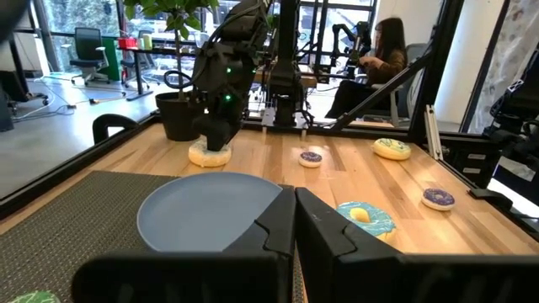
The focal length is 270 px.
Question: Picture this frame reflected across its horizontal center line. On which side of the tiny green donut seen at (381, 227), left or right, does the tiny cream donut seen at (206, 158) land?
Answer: left

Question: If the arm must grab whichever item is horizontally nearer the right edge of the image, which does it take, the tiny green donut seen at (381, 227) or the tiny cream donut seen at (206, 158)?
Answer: the tiny green donut

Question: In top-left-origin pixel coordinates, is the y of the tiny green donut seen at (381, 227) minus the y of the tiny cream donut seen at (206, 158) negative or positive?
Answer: positive

